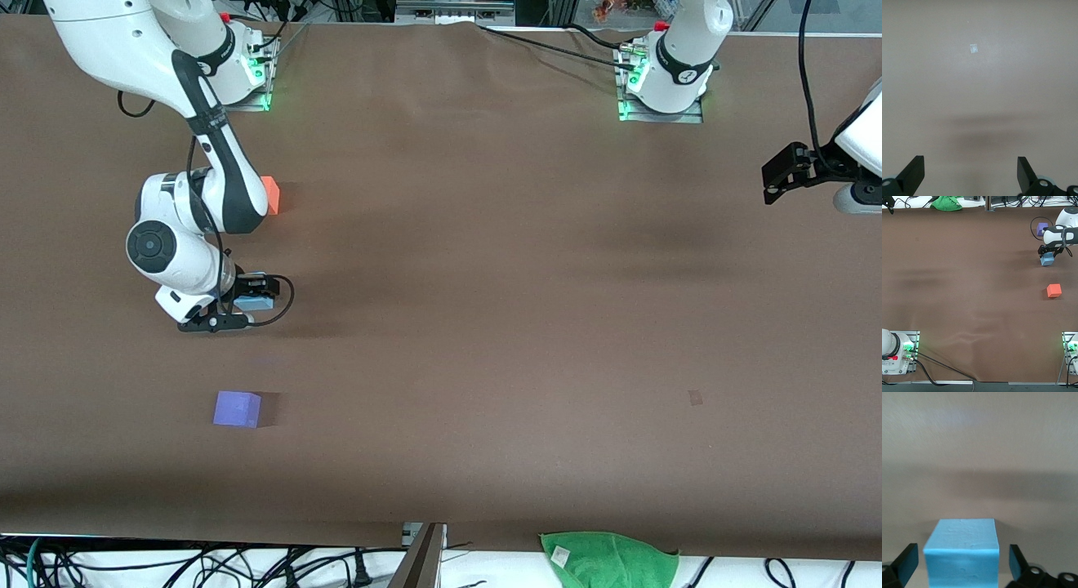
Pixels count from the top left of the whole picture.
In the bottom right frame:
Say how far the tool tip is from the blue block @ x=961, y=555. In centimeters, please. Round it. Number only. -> 4
